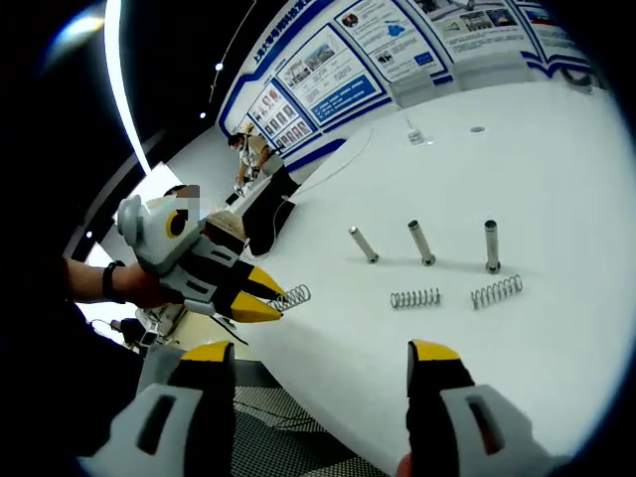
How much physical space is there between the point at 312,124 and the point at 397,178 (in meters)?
2.803

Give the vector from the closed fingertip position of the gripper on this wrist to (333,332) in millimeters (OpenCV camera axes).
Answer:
(10, 41, 109)

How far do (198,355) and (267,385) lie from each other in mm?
239

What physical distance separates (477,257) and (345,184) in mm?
425

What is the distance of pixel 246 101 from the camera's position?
286.5 cm

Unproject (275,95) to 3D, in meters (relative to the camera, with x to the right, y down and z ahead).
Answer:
(-0.694, -2.259, 2.498)

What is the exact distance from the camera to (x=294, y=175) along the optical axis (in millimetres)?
3939

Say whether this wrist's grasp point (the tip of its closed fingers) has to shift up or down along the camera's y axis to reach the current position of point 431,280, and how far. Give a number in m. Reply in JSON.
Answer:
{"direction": "up", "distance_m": 0.025}

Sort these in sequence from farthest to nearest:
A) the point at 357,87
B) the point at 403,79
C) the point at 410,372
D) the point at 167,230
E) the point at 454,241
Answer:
the point at 357,87
the point at 403,79
the point at 454,241
the point at 167,230
the point at 410,372

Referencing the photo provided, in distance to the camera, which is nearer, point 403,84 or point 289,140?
point 403,84

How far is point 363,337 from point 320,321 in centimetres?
7.2

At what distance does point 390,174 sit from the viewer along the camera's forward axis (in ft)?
1.420

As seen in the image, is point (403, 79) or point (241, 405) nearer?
point (241, 405)

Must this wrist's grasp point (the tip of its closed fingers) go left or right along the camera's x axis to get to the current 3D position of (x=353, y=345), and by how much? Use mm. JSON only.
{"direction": "right", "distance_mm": 29}

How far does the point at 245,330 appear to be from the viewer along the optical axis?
13.83 inches

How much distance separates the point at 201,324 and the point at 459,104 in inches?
140.23

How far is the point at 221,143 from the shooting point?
4.074 metres

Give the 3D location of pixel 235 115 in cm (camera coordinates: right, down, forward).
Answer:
(-173.4, -260.5, 332.5)

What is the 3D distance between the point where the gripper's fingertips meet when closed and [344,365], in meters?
0.093

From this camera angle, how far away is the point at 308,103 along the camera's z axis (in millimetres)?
2375

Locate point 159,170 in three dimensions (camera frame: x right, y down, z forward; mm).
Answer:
(-3499, -1635, 3282)

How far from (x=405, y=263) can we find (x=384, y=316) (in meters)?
0.072

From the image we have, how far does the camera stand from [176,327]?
3.360 meters

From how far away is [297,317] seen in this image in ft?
0.962

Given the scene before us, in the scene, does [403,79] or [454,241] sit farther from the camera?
[403,79]

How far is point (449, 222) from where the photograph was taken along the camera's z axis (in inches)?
9.26

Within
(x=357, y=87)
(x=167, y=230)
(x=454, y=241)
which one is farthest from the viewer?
(x=357, y=87)
